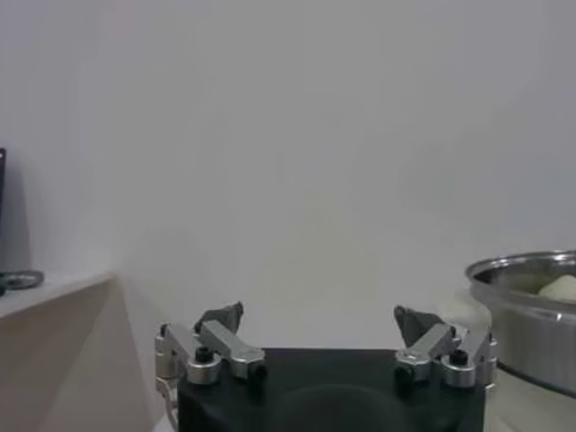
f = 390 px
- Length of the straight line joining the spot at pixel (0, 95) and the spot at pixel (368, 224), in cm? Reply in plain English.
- Estimated: 79.6 centimetres.
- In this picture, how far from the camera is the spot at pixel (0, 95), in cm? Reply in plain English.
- The depth is 82.1 centimetres.
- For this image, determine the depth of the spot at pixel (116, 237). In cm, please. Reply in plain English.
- Close to 78.4 centimetres.
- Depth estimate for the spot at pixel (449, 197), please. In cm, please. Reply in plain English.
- I'd say 68.4 centimetres.
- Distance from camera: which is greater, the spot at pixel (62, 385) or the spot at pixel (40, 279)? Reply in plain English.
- The spot at pixel (62, 385) is the more distant one.
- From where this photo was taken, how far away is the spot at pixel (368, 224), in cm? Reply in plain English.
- The camera is 70.7 centimetres from the spot at pixel (368, 224).
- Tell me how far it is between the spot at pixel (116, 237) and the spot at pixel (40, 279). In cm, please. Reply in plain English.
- Best guess: 15.7 centimetres.
